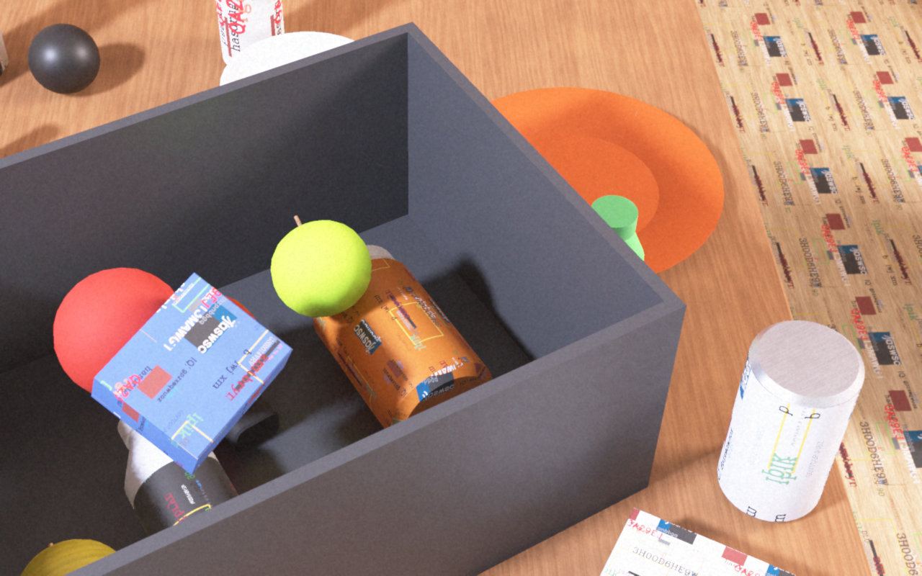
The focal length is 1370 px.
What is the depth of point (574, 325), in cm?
85.5
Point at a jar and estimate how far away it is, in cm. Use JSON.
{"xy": [400, 345], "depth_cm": 84.5}
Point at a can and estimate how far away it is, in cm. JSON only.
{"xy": [789, 419], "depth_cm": 77.7}
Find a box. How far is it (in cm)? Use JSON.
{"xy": [191, 373], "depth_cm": 72.8}
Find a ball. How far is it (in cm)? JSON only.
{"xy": [63, 58], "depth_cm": 108.4}
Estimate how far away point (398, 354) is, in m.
0.84
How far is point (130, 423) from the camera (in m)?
0.73
